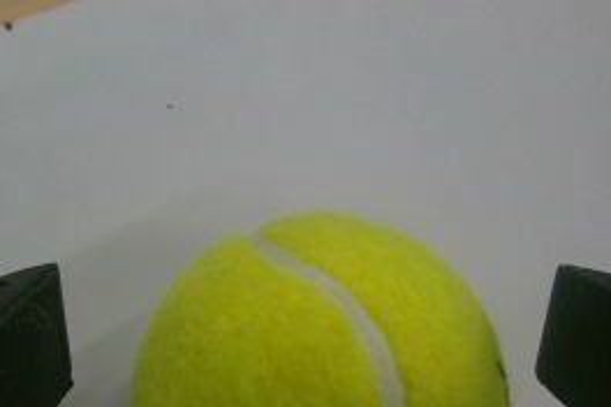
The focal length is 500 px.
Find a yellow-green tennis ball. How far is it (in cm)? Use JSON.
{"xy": [320, 387], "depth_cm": 6.6}
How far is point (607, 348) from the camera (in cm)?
8.2
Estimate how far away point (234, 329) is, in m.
0.07
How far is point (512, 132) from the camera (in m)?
0.19
